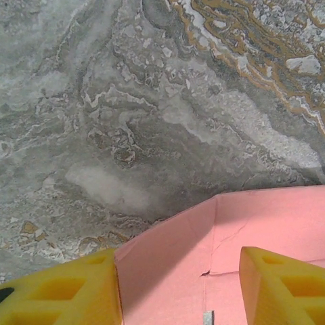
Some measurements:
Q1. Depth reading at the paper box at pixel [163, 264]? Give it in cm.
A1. 10.7

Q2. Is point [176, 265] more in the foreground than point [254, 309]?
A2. No.

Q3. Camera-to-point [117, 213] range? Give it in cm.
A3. 10.8

